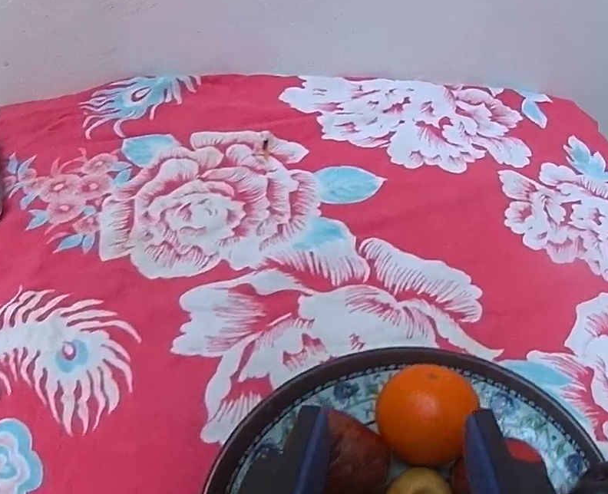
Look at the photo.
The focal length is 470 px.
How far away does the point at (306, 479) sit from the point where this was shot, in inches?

~3 inches

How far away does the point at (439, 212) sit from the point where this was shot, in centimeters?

~25 centimeters

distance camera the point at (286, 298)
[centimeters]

~20 centimeters

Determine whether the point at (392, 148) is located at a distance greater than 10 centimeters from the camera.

Yes

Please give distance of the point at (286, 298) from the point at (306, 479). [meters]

~0.12 meters

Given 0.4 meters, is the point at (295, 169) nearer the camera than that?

Yes

